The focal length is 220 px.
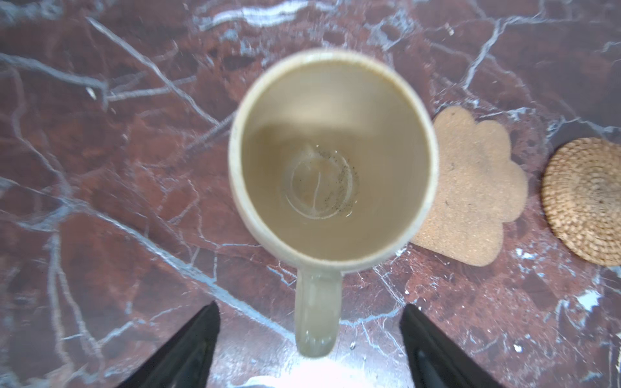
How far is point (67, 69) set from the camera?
181 mm

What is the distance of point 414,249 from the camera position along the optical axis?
18.3 cm

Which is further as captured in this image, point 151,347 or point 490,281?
point 490,281

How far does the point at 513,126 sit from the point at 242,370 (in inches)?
11.95

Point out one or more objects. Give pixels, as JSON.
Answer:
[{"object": "cup", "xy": [332, 161]}]

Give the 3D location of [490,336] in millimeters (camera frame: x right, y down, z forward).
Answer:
(148, 110, 179)

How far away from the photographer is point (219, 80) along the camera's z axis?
0.618ft

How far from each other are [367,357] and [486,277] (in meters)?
0.118

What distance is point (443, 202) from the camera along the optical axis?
18.2cm

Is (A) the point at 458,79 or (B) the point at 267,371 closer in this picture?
(B) the point at 267,371

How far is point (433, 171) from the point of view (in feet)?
0.295

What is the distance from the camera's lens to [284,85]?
0.095 m

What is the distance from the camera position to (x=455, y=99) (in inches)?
7.94

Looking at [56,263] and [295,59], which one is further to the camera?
[56,263]

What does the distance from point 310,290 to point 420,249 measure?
0.424 ft

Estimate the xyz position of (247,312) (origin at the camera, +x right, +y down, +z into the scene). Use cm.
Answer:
(-4.8, 8.6, 16.8)

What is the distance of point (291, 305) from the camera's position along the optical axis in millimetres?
171

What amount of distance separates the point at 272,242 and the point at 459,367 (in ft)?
0.218
